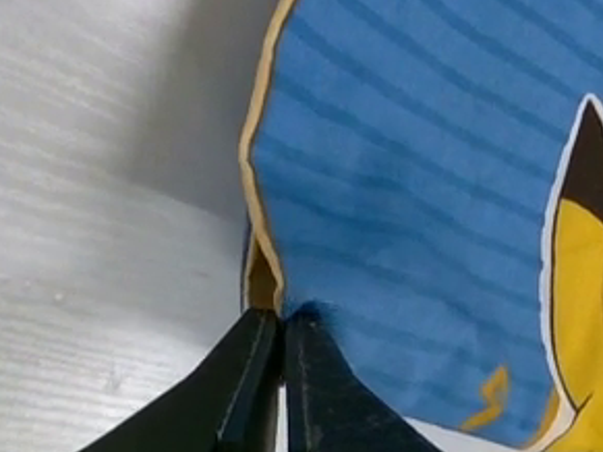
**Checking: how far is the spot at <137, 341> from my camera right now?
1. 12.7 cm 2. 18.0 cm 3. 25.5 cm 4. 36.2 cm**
2.

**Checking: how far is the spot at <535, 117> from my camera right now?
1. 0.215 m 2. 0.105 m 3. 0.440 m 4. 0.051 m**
1.

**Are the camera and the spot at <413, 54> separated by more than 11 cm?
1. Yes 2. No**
1.

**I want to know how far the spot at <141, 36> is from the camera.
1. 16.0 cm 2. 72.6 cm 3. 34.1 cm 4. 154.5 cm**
1.

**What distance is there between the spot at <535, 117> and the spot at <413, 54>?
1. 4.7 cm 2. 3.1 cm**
1.

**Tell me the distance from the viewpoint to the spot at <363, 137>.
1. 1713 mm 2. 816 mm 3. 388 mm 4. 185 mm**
4.

